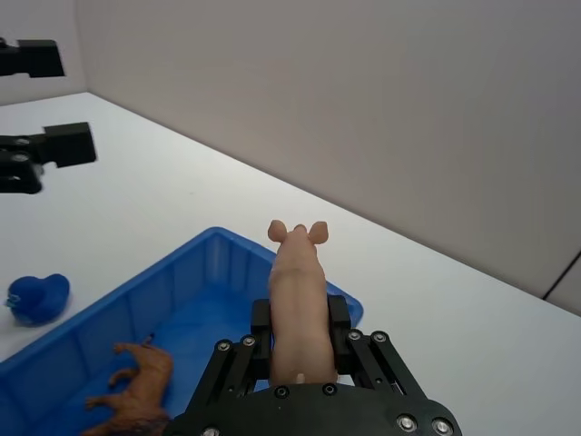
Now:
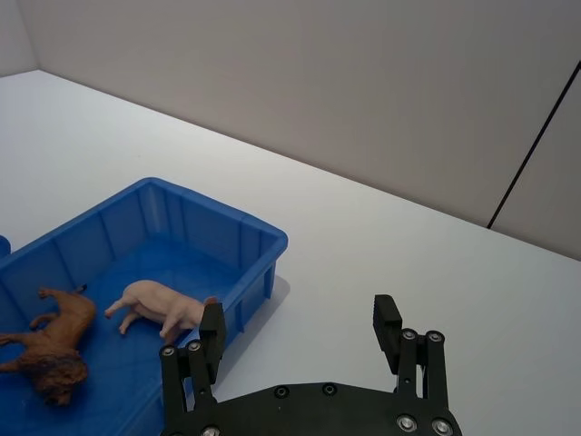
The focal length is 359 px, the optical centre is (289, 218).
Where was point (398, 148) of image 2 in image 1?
[456, 210]
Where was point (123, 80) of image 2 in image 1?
[174, 111]
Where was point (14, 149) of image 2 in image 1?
[68, 175]
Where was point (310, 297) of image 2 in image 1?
hidden
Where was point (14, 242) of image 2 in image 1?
[70, 279]
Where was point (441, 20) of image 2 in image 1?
[518, 94]
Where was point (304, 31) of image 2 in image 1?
[371, 87]
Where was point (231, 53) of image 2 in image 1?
[292, 99]
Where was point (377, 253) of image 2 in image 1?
[435, 321]
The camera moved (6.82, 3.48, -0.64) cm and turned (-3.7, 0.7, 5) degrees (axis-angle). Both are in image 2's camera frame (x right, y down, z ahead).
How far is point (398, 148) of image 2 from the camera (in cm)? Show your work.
Match in image 1: (456, 210)
Lens distortion: small
Corrected for the turn = (456, 210) rotated by (3.7, -0.7, -5) degrees = (449, 173)
Parallax in x = 449 − 398 = 51 px
Pixels from centre = 449 − 289 = 160 px
Depth = (focal length × move right − pixels from centre × move ahead) / parallax = (359 × 6.82 − 160 × (-0.64)) / 51 = (2448.38 − (-102.4)) / 51 = 2550.78 / 51 = 50.0 cm
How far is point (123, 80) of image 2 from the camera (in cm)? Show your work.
Match in image 1: (174, 111)
Lens distortion: small
Corrected for the turn = (174, 111) rotated by (3.7, -0.7, -5) degrees = (157, 96)
Parallax in x = 157 − 123 = 34 px
Pixels from centre = 157 − 289 = -132 px
Depth = (focal length × move right − pixels from centre × move ahead) / parallax = (359 × 6.82 − (-132) × (-0.64)) / 34 = (2448.38 − 84.48) / 34 = 2363.9 / 34 = 69.5 cm
